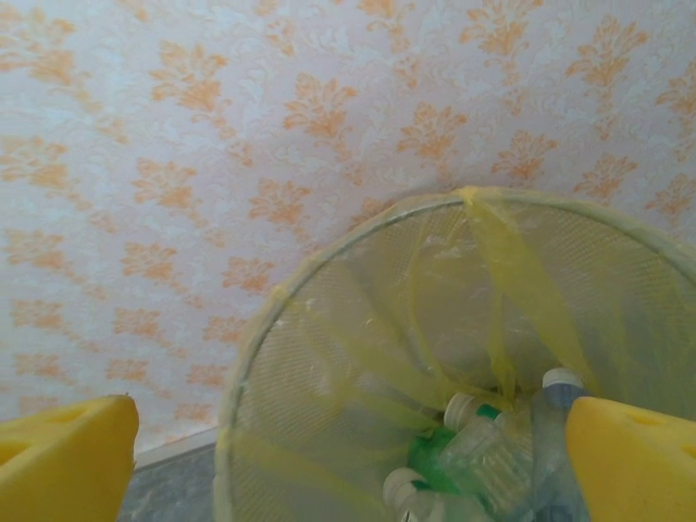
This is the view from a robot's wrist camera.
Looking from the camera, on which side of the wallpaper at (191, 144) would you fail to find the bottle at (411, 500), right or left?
left
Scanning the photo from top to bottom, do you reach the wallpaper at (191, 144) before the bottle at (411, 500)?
yes
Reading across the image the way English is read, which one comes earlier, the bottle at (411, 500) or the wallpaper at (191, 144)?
the wallpaper
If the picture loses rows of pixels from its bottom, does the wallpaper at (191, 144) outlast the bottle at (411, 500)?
yes
